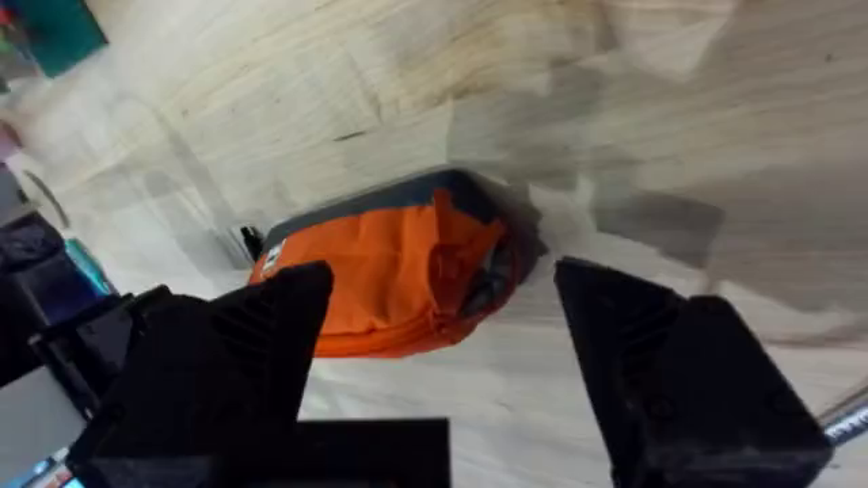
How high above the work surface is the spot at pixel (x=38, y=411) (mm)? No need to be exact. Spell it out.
One hundred eighty-three millimetres.

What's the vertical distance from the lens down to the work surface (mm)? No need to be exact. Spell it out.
One hundred eighty-nine millimetres.

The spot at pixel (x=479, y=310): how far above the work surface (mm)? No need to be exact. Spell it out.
Forty-nine millimetres.

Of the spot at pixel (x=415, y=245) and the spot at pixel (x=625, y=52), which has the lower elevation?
The spot at pixel (x=625, y=52).

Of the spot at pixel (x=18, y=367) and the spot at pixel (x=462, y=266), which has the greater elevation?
The spot at pixel (x=18, y=367).

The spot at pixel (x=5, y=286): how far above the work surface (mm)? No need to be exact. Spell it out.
One hundred forty-five millimetres.

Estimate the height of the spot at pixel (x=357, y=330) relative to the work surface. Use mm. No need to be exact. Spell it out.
Eighty-six millimetres.

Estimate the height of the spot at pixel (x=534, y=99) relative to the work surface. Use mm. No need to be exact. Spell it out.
Zero millimetres.

